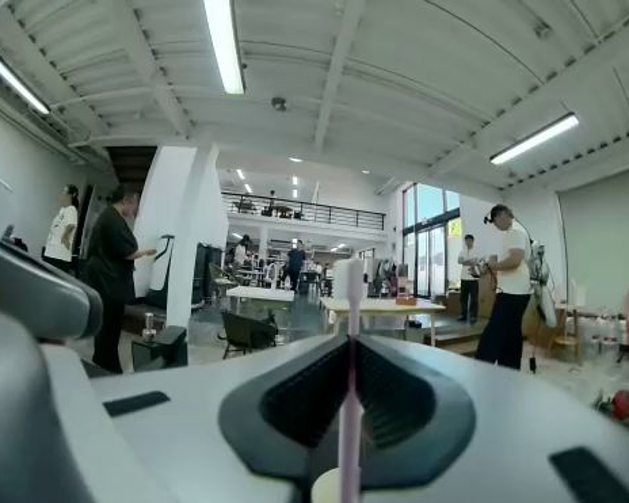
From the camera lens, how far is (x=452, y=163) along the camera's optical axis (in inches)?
81.46

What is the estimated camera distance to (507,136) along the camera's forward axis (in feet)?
4.598

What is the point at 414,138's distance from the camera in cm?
194.2

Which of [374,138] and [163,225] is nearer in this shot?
[374,138]

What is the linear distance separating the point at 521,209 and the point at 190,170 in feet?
17.088

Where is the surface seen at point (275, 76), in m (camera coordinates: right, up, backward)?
(-0.393, 1.490, -1.432)

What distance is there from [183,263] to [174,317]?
2.071 feet

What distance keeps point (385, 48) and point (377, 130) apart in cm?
91.7

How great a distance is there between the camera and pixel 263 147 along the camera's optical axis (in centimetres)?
238.7

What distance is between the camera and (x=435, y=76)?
1169 millimetres

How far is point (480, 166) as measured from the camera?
2131mm

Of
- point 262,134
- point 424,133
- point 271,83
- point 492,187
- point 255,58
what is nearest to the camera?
point 255,58

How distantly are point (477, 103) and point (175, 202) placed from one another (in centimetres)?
419.9

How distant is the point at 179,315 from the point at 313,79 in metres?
2.802

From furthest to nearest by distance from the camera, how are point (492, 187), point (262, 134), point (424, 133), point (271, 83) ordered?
1. point (492, 187)
2. point (262, 134)
3. point (424, 133)
4. point (271, 83)

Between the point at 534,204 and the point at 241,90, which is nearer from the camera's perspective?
the point at 241,90

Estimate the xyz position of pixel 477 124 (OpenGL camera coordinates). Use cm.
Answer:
(169.3, 136.0, -149.9)

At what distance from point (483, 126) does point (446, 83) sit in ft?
2.526

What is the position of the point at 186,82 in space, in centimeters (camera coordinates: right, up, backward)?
(-128.1, 153.8, -145.3)

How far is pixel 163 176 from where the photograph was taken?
2709 mm

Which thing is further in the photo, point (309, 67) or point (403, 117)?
point (403, 117)

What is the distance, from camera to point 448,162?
2117 mm

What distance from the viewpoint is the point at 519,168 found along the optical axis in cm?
194.4
